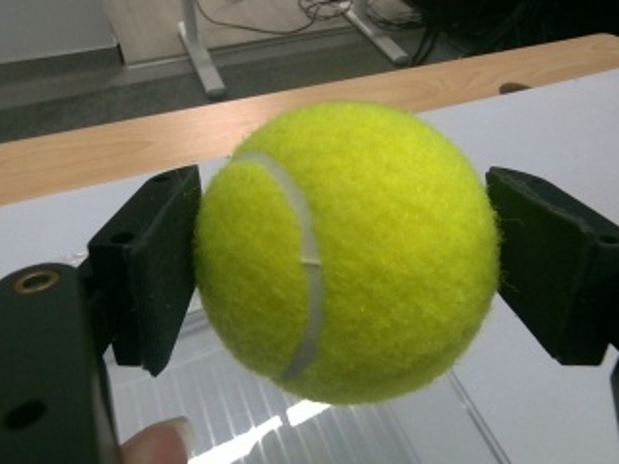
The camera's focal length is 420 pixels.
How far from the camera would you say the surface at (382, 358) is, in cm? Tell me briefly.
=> The distance from the camera to the surface at (382, 358) is 8.3 cm.
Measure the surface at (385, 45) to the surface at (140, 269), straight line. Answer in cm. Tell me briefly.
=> The estimated distance from the surface at (140, 269) to the surface at (385, 45) is 195.1 cm.
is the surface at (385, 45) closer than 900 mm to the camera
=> No.
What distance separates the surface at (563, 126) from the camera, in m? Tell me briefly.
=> The estimated depth of the surface at (563, 126) from the camera is 0.405 m.
